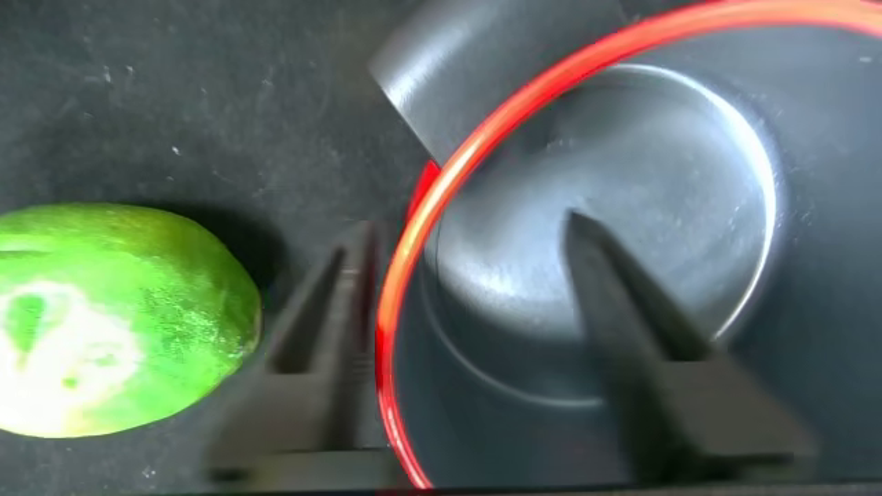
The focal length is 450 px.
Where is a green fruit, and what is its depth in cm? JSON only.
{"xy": [130, 298], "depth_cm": 10.7}
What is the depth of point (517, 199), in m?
0.153
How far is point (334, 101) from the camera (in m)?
0.140
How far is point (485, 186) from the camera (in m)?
0.151
